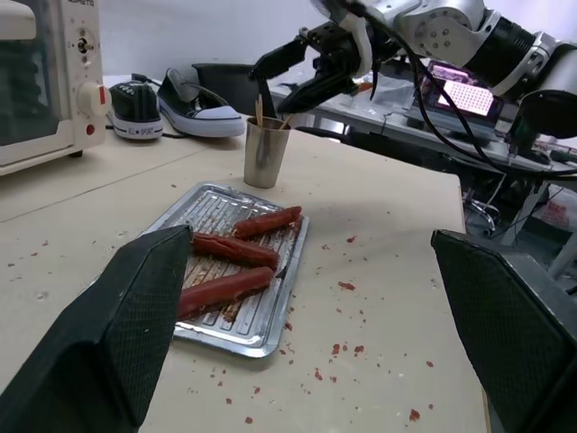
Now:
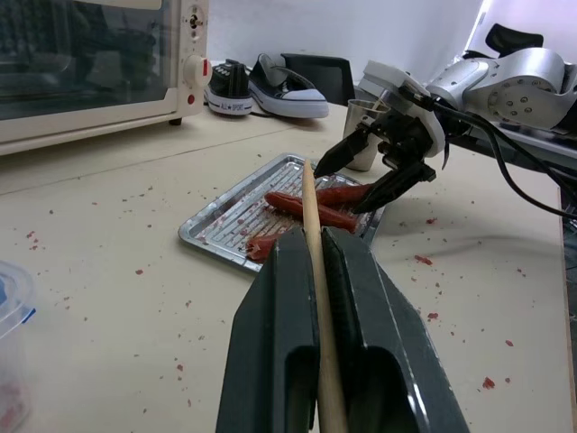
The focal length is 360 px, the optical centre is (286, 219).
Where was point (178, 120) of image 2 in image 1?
[79, 152]
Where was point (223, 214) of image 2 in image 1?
hidden
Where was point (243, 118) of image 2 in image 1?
[155, 142]
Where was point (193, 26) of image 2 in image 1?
[82, 51]
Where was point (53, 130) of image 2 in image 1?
out of view
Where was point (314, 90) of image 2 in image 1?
[227, 107]
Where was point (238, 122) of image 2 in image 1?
[149, 146]
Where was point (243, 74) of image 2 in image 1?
[149, 95]
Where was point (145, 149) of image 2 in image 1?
[39, 192]
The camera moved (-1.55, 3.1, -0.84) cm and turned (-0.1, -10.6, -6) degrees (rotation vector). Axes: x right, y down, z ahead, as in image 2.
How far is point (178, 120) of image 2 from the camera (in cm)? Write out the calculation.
Same point in image 1: (79, 152)
Lens distortion: small
Corrected for the turn = (79, 152) rotated by (0.1, 10.6, 6) degrees = (167, 140)
Shift in y = 140 − 120 = 20 px
Pixels from centre = 140 − 219 = -79 px
Depth = (focal length × move down − pixels from centre × move ahead) ÷ shift = (360 × 3.1 − (-79) × (-0.84)) ÷ 20 = (1116 − 66.36) ÷ 20 = 1049.64 ÷ 20 = 52.5 cm
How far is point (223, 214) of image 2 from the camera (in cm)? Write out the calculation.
Same point in image 1: hidden, so can't triangulate
Depth by eye ≈ 31.6 cm
